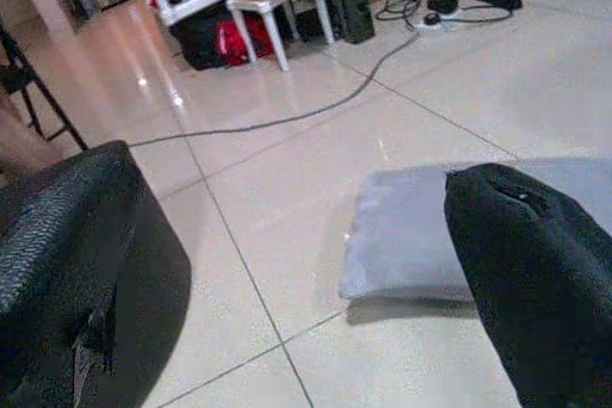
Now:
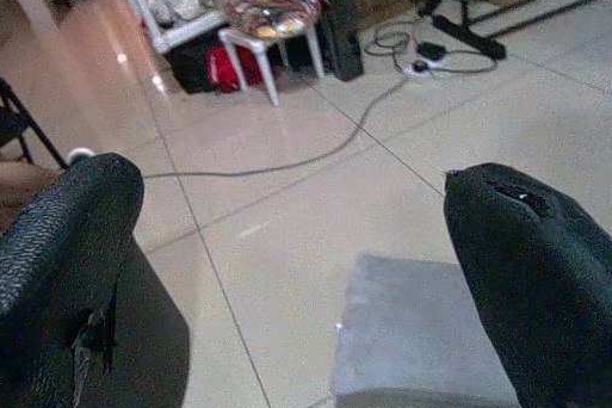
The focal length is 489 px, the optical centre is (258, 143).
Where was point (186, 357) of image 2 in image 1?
[186, 287]
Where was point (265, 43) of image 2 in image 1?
[271, 3]
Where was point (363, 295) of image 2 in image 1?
[372, 198]
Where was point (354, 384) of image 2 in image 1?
[365, 284]
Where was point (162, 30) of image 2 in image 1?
[171, 5]
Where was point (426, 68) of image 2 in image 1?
[438, 20]
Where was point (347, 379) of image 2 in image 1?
[357, 279]
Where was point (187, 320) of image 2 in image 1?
[190, 255]
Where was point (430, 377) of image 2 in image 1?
[448, 267]
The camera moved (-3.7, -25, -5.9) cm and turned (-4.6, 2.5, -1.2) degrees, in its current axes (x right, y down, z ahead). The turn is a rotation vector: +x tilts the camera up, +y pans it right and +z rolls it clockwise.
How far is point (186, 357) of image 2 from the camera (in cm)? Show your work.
In image 1: (186, 287)
Lens distortion: small
Corrected for the turn = (186, 287) rotated by (4.6, -2.5, 1.2) degrees = (163, 244)
Shift in y = 244 - 357 = -113 px
Pixels from centre = 244 - 143 = 101 px
Depth = (focal length * move down - pixels from centre * move ahead) / shift = (489 * (-25) - 101 * (-5.9)) / (-113) = (-12225 - (-595.9)) / (-113) = -11629.1 / (-113) = 102.9 cm
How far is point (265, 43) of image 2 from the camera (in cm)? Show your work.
In image 1: (271, 3)
Lens distortion: small
Corrected for the turn = (271, 3) rotated by (4.6, -2.5, 1.2) degrees = (253, -40)
Shift in y = -40 - 43 = -83 px
Pixels from centre = -40 - 143 = -183 px
Depth = (focal length * move down - pixels from centre * move ahead) / shift = (489 * (-25) - (-183) * (-5.9)) / (-83) = (-12225 - 1079.7) / (-83) = -13304.7 / (-83) = 160.3 cm
